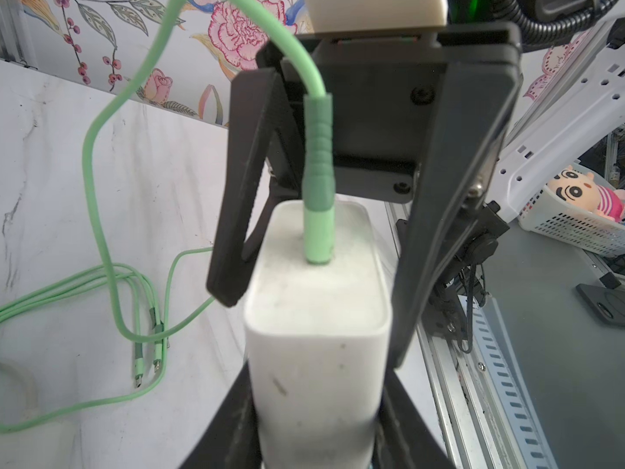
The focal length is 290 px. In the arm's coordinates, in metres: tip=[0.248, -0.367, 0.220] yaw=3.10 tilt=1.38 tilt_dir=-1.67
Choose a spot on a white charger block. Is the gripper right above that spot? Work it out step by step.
White charger block: pixel (318, 310)
Where the gripper would land: (319, 367)
Error right in the image ≈ -0.015 m
Error up in the image ≈ -0.011 m (measured in the arm's xy plane; from this camera angle, the point appears above the landing spot)
Image right, in the arm's axes = (cos(yaw), sin(yaw)) = (cos(3.10), sin(3.10)) = (-0.999, 0.042)
Image up, in the arm's axes = (-sin(yaw), cos(yaw)) = (-0.042, -0.999)
Move = error right × image right + error up × image up = -0.015 × (-0.999, 0.042) + (-0.011) × (-0.042, -0.999) = (0.015, 0.010) m
Target = tip + move = (0.248, -0.367) + (0.015, 0.010) = (0.263, -0.357) m
Length of the move = √(0.015² + 0.010²) = 0.018 m
Lined up (within 0.02 m)? 0.018 < 0.02, so yes
